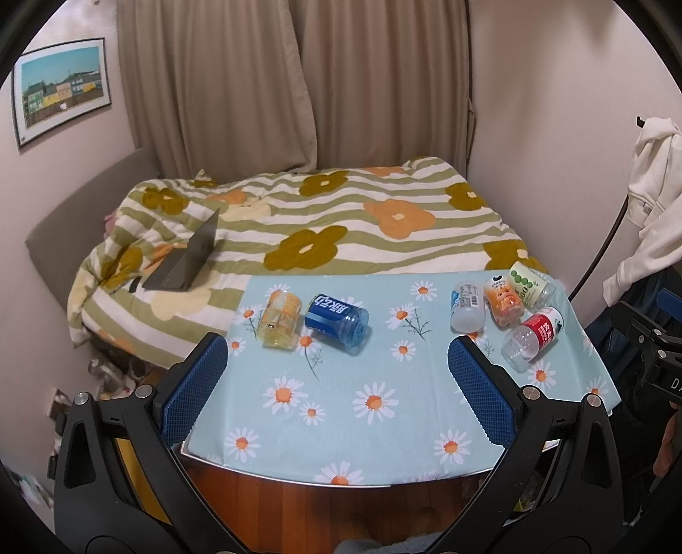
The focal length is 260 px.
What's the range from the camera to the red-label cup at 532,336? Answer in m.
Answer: 0.316 m, roughly.
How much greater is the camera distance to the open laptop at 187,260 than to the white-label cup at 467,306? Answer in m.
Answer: 0.353 m.
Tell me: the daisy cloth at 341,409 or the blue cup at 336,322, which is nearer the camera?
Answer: The closer one is the daisy cloth.
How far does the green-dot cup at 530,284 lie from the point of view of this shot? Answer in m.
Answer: 0.404 m from the camera.
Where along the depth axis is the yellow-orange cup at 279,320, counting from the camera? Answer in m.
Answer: 0.394 m, roughly.
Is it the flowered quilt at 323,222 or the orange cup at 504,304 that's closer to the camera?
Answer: The orange cup is the nearer one.
